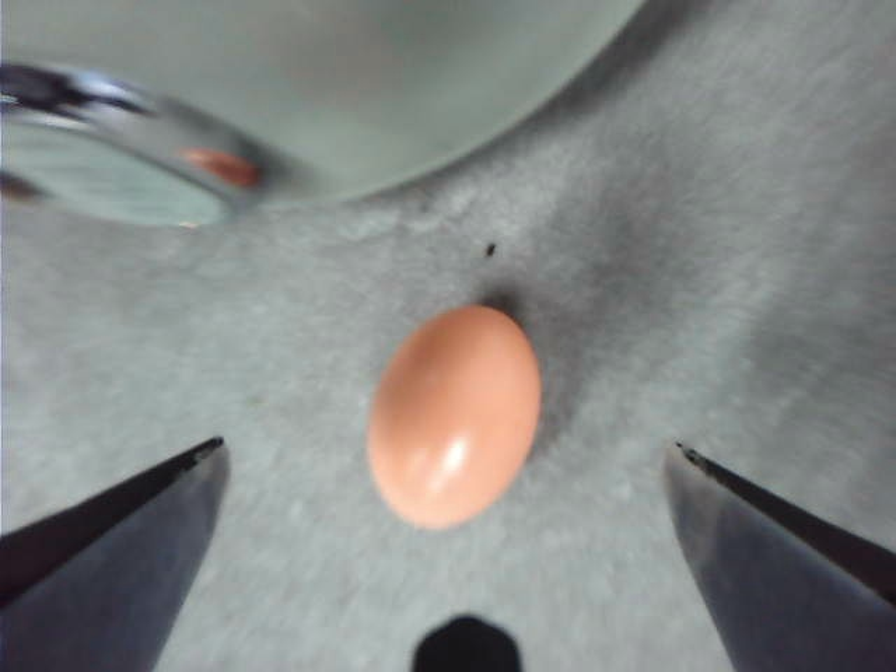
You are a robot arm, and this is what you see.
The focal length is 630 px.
How much lateral travel brings the tool tip in line with the pot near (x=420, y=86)? Give it in centimeters.
=> Left: 0.6 cm
What is the depth value of the pot? Give it in centimeters.
=> 10.9 cm
How far does the hand need to go straight ahead to be even with the egg? Give it in centimeters.
=> 1.6 cm
wrist cam: the pot above or below the jaws' center line, how far
Give it in centimeters.
=> Up: 7.3 cm
